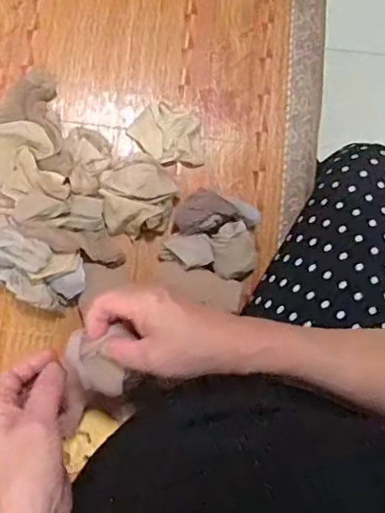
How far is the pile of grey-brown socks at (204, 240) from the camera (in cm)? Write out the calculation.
Edges: (171, 222), (257, 251)
Actual size ≈ 10.3 cm
Apparent size = √((257 − 171)² + (251 − 222)²) = 91 px
Focal length ≈ 520 px
Distance = focal length × actual size / apparent size = 520 × 10.3 / 91 = 58.9 cm
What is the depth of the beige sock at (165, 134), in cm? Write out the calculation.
Edges: (127, 134), (202, 135)
Actual size ≈ 9.1 cm
Apparent size = √((202 − 127)² + (135 − 134)²) = 75 px
Distance = focal length × actual size / apparent size = 520 × 9.1 / 75 = 63.1 cm
